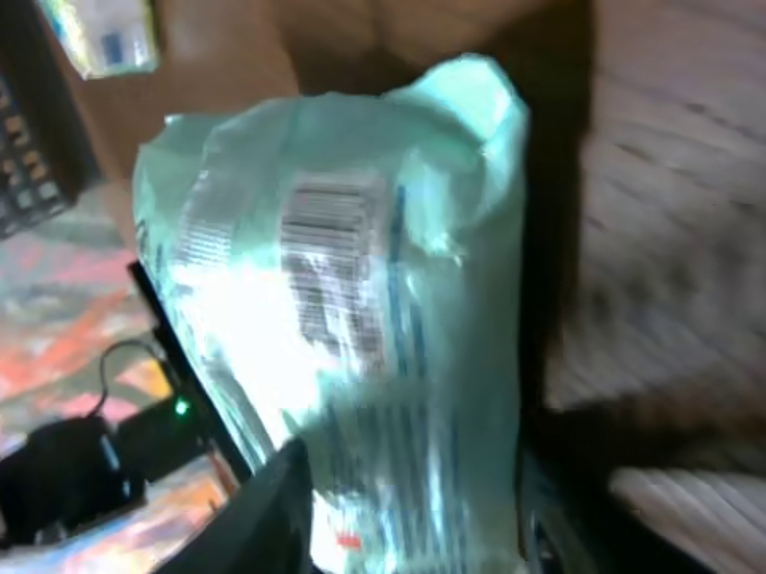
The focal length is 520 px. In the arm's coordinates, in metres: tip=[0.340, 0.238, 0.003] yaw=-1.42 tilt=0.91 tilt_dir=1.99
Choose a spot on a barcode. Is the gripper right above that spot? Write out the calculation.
Barcode: pixel (332, 257)
Where the gripper would land: (404, 474)
Offset right in the image ≈ -0.009 m
Offset up in the image ≈ 0.046 m
Image right, in the arm's axes = (cos(yaw), sin(yaw)) = (cos(-1.42), sin(-1.42)) = (0.150, -0.989)
Image up, in the arm's axes = (-sin(yaw), cos(yaw)) = (0.989, 0.150)
Move = offset right × image right + offset up × image up = -0.009 × (0.150, -0.989) + 0.046 × (0.989, 0.150) = (0.044, 0.016) m
New position = tip + move = (0.340, 0.238) + (0.044, 0.016) = (0.384, 0.254) m
Distance to move = √(0.044² + 0.016²) = 0.047 m
Lined up (within 0.02 m)? 0.047 ≥ 0.02, so no
